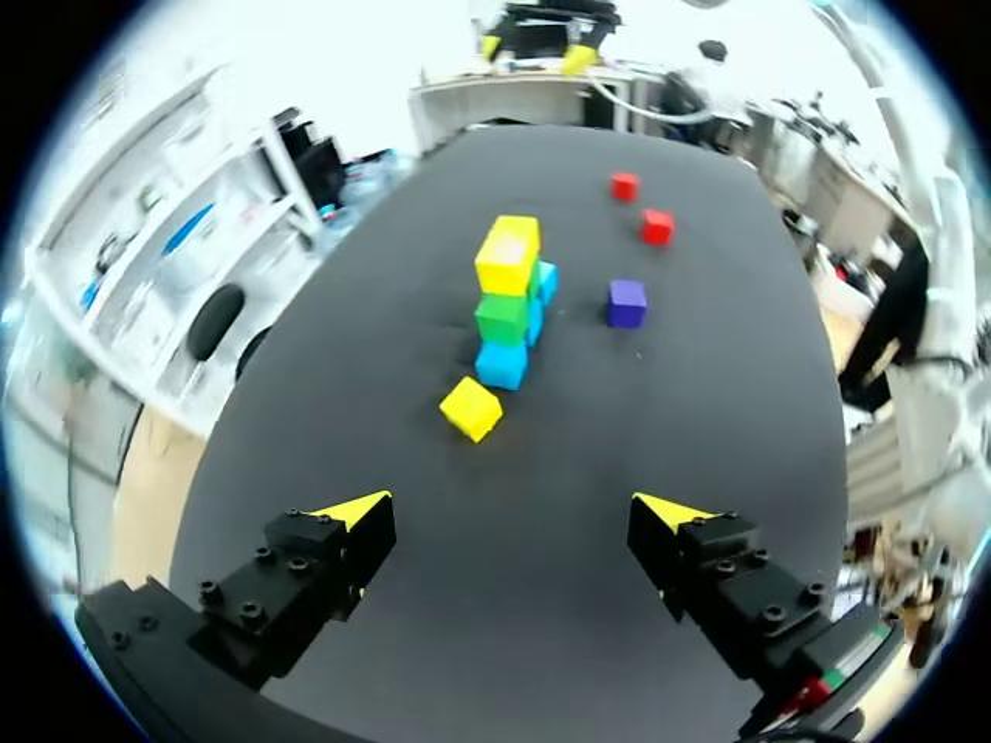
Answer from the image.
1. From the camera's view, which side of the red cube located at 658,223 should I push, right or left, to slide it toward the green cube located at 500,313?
right
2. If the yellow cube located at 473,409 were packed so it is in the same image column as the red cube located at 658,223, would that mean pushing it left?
no
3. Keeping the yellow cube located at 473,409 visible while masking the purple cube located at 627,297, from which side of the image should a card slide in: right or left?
right
